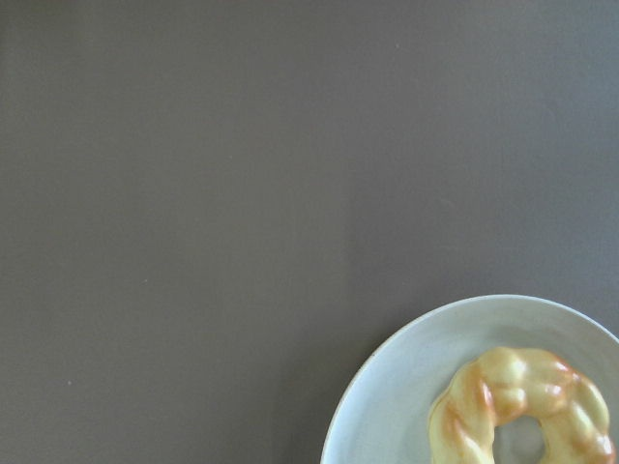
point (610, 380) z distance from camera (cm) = 24.2
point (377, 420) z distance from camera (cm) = 23.0
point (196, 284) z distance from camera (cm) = 24.2
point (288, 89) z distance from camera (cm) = 26.1
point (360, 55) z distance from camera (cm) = 27.1
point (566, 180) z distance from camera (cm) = 28.2
